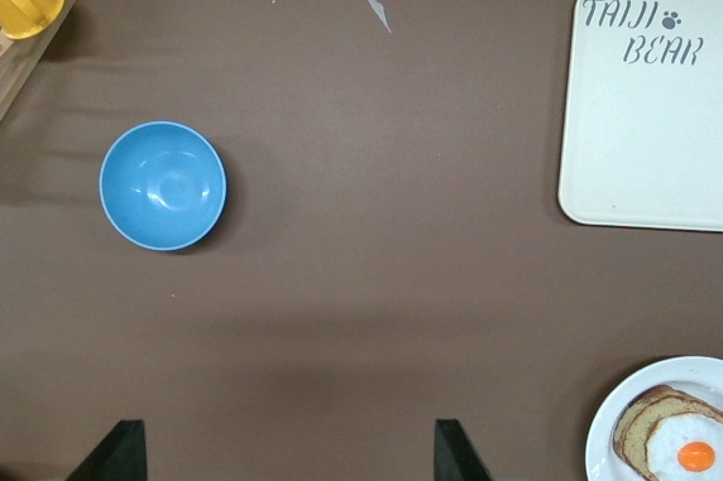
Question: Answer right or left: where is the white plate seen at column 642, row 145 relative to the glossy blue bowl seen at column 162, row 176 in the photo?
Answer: right

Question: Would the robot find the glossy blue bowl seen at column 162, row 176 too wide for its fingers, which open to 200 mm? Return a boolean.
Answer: false

